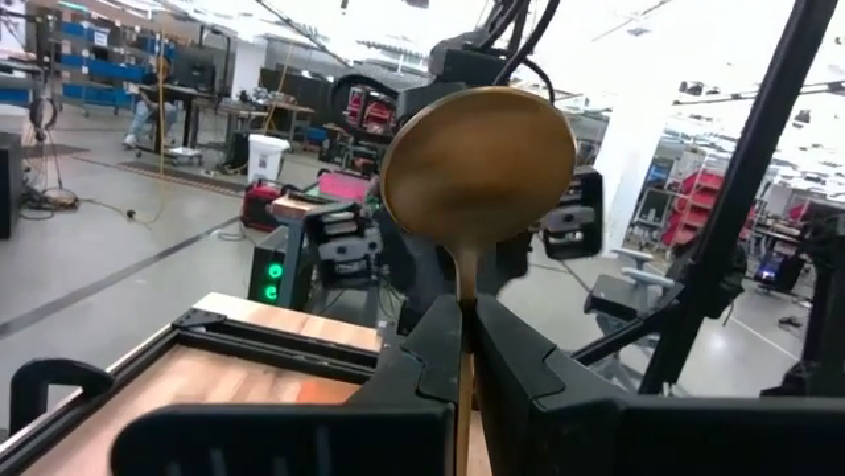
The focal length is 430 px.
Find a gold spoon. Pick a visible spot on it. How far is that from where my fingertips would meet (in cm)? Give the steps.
Where the fingertips would meet: pixel (464, 316), depth ≈ 11.0 cm
Gold spoon: pixel (475, 167), depth ≈ 8.9 cm
Forward = object depth - fingertip depth = 8.9 - 11.0 = -2.1 cm
Right of the fingertips ≈ 0.1 cm
Down from the fingertips ≈ -3.5 cm
Total distance = √(forward² + right² + down²) = √((-2.1)² + 0.1² + (-3.5)²) = 4.1 cm
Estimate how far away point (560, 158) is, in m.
0.089
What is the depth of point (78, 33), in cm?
458.9
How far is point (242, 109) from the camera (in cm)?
502.7
